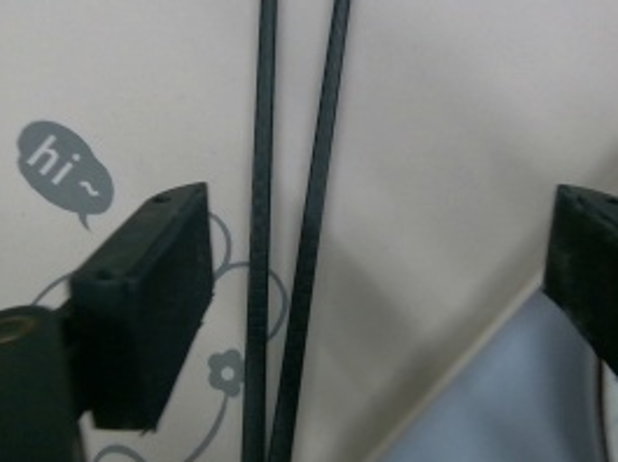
**Question:** Planning a pinch grasp on the grey speech bubble: how wide is it?
**Answer:** 1.8 centimeters

**Question:** Can you estimate how long the grey speech bubble is?
**Answer:** 3.3 centimeters

**Question:** In this picture, how far from the camera is the black chopstick at (288,400)?
**Answer:** 13.7 centimeters

